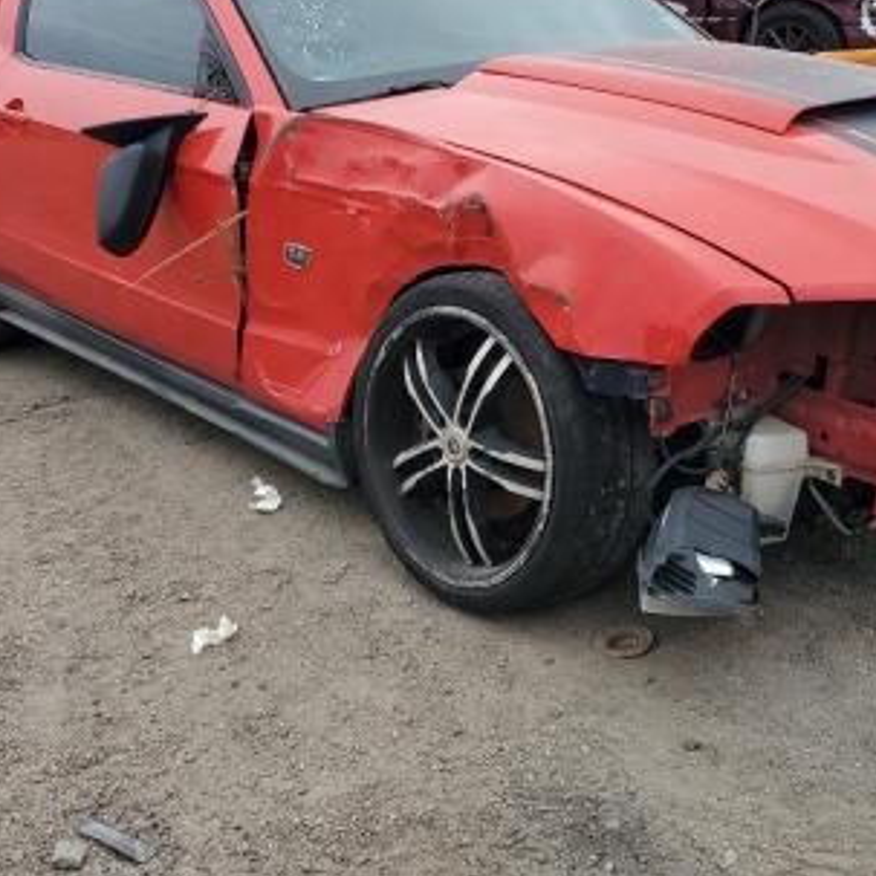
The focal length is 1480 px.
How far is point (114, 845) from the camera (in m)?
2.740
